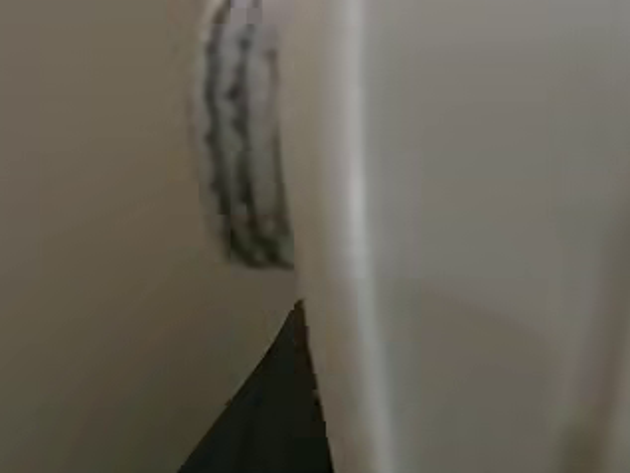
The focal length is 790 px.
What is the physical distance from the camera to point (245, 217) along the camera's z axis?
6.4 cm

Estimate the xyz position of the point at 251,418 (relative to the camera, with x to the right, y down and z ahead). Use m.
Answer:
(-0.005, 0.016, 0.069)

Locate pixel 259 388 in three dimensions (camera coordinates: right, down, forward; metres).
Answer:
(-0.005, 0.014, 0.072)

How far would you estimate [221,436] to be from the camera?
6.8 centimetres

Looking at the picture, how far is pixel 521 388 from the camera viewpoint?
5.4 centimetres

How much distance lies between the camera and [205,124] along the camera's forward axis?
2.47 inches

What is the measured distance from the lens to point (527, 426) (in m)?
0.054

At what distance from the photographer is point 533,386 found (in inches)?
2.13

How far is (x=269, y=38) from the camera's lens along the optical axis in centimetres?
6.2

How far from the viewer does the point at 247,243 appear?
0.212 ft

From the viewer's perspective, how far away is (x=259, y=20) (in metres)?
0.063

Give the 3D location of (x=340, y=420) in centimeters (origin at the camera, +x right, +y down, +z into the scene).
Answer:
(0.2, 1.3, 5.7)
